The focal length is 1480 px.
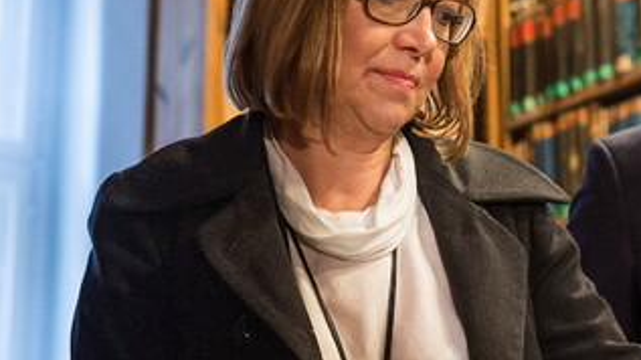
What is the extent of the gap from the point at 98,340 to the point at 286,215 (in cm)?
24

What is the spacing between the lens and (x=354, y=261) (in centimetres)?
153

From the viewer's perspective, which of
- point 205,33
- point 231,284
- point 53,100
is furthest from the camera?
point 53,100

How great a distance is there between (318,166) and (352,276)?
0.43ft

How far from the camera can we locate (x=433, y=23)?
1.58m

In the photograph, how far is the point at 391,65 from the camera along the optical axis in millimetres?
1552

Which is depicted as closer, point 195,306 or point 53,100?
point 195,306

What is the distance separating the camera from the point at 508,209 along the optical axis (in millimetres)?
1597

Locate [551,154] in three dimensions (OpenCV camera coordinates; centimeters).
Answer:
(63, -7, 400)

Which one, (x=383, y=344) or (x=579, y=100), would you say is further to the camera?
(x=579, y=100)

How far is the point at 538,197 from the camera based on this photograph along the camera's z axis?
62.6 inches

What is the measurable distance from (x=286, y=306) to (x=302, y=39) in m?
0.30

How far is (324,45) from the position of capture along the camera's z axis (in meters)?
1.54

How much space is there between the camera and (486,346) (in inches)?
57.6

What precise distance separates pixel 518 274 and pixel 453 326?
89 mm

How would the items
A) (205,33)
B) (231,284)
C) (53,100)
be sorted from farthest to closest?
(53,100)
(205,33)
(231,284)

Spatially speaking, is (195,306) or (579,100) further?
(579,100)

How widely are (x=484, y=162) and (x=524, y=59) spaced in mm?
2584

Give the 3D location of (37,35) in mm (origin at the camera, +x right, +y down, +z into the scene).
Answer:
(-872, -448, 4662)

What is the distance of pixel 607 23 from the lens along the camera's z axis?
12.8 feet

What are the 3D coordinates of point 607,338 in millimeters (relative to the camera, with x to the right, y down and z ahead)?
(309, 172, 1575)

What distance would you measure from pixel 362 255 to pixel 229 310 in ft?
0.52

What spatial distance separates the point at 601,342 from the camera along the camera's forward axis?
61.6 inches
